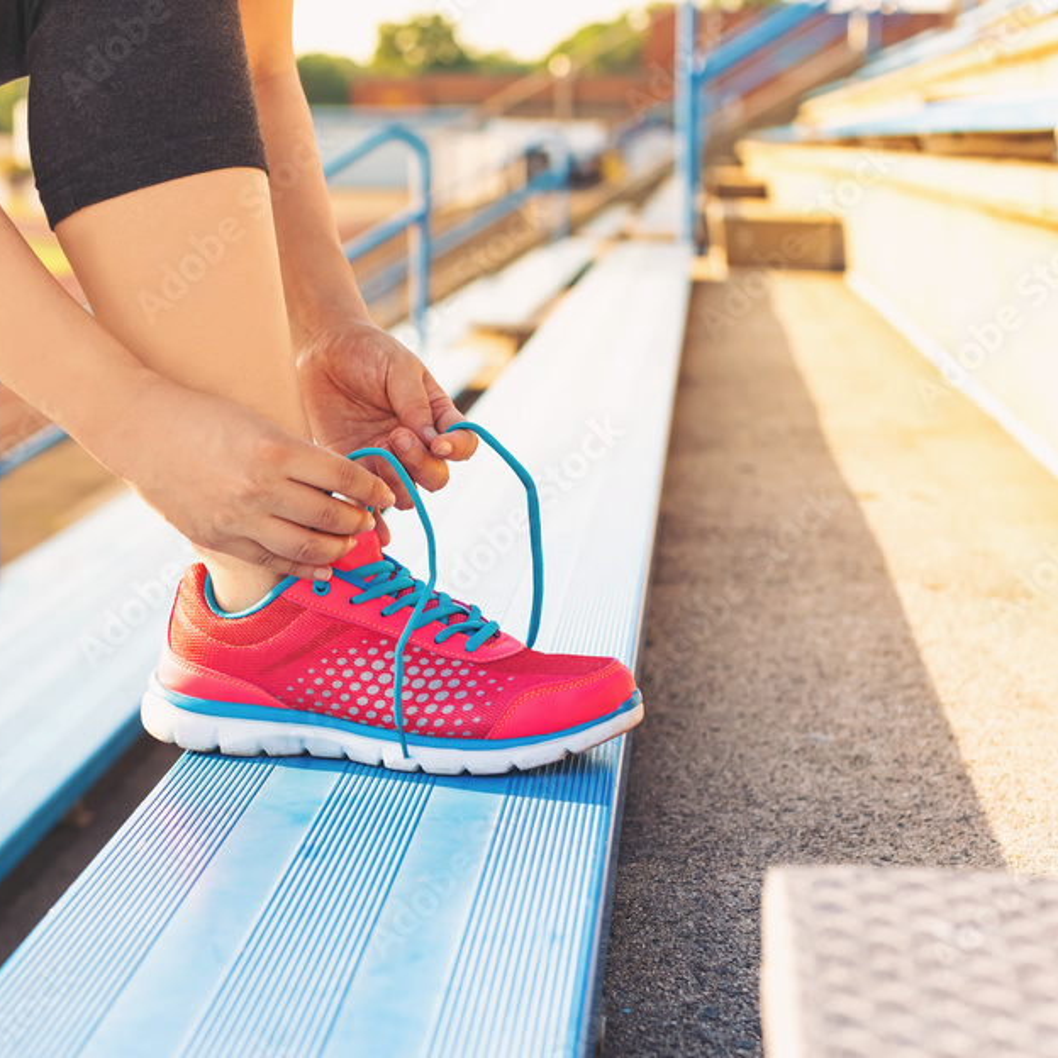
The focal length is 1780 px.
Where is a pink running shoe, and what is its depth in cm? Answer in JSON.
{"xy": [365, 682], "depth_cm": 93.6}
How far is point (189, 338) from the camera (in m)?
0.82
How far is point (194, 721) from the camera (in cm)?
97.7
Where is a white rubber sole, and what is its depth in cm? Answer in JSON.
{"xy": [360, 745], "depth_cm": 94.9}
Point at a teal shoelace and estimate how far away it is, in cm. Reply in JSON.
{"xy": [426, 592], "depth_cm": 94.8}
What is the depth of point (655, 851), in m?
0.95
